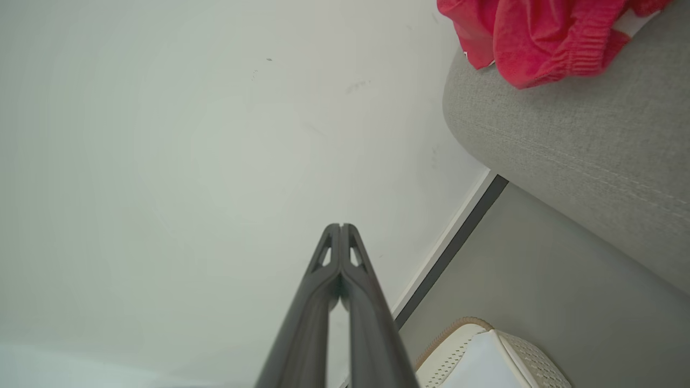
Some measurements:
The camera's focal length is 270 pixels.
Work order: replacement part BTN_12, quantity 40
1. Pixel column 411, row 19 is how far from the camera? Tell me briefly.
The depth of pixel column 411, row 19 is 46.1 cm.
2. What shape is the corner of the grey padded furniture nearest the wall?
It is smoothly rounded.
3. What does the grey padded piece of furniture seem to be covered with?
Woven fabric
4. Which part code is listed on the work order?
The part code listed is BTN_12.
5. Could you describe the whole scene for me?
A dark grey two-fingered gripper points into a room with a plain pale wall and a grey floor, seen at a tilt. A red garment lies bunched up on grey upholstered furniture at the upper right, and a cream-coloured object with small holes and a tan edge sits near the bottom.
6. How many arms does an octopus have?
An octopus has eight arms.
